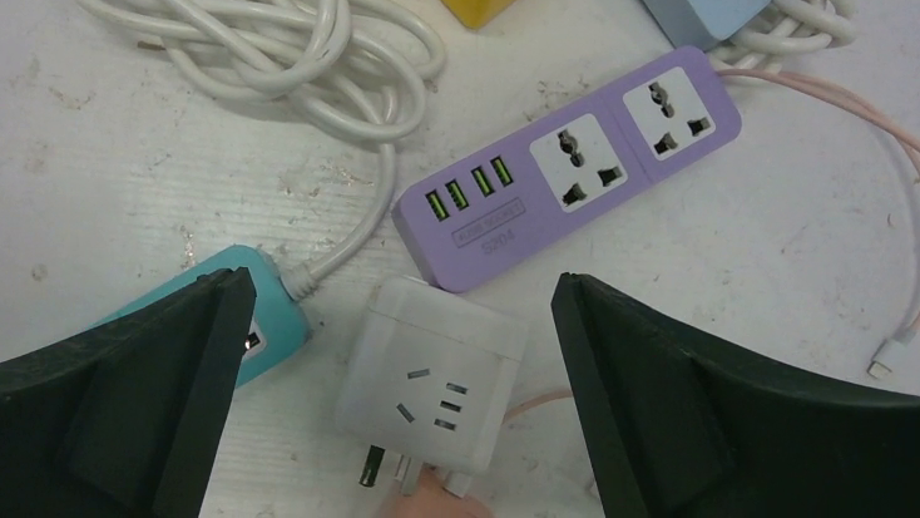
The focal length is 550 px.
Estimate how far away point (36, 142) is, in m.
0.236
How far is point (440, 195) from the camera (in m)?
0.224
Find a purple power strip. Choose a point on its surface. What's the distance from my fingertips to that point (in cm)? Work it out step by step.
Where the fingertips would meet: at (401, 282), depth: about 14.9 cm
Purple power strip: at (517, 195), depth: about 22.8 cm
Forward = object depth - fingertip depth = 22.8 - 14.9 = 7.9 cm
Right of the fingertips: about 4.7 cm
Down from the fingertips: about -2.7 cm
Distance = sqrt(forward^2 + right^2 + down^2) = sqrt(7.9^2 + 4.7^2 + (-2.7)^2) = 9.6 cm
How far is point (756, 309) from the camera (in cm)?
26.7
